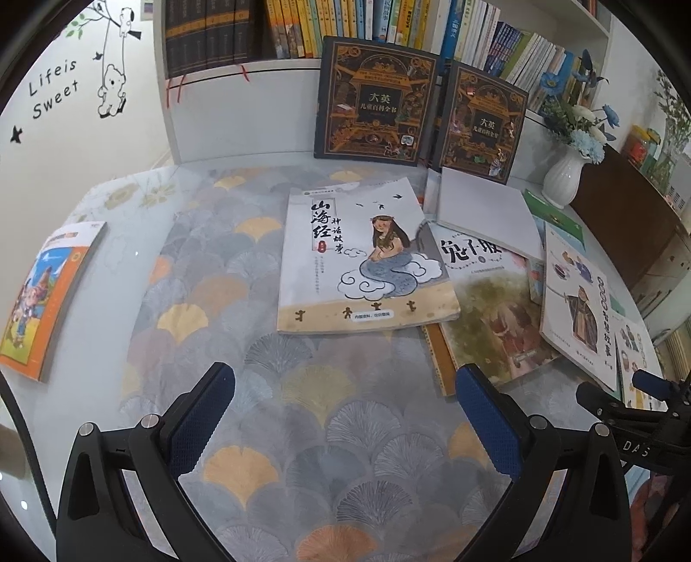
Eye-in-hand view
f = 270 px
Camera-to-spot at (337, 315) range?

0.238 meters

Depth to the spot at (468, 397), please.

0.092 meters

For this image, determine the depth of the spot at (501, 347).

0.219 meters

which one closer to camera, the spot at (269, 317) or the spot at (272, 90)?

the spot at (269, 317)

